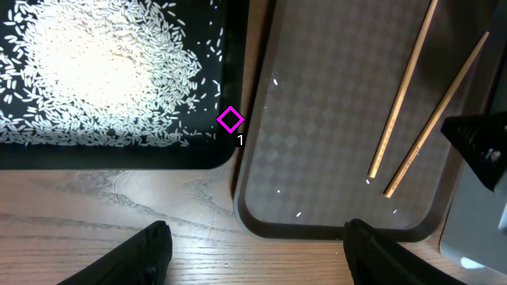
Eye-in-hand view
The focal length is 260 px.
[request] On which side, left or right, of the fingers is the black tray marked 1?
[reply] Left
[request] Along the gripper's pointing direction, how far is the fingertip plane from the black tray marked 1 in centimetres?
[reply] 14.2 cm
